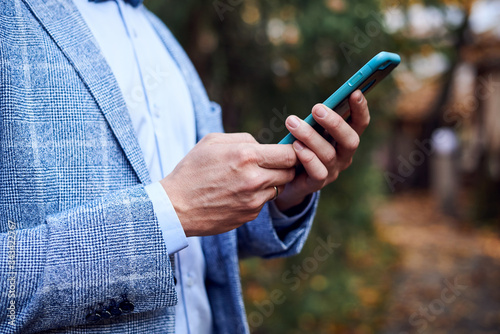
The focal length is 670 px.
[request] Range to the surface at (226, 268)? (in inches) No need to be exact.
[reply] About 31 in from the camera.
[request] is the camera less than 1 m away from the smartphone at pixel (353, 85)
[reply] yes
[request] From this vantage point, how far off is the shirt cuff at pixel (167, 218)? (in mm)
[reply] Its depth is about 637 mm.
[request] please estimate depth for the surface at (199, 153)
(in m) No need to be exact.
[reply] Around 0.64 m.
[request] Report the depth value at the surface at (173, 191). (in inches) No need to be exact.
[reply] Estimated at 25 in.
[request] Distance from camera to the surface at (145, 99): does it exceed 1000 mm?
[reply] no
